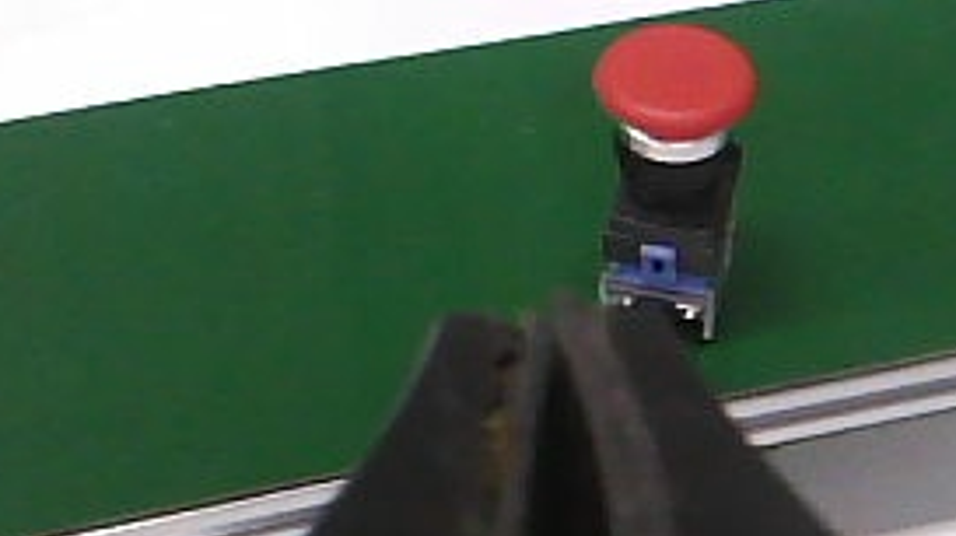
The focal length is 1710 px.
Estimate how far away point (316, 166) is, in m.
0.49
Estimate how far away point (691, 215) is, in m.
0.41
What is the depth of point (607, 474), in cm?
9.0
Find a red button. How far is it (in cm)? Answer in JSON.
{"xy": [681, 82], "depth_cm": 40.2}
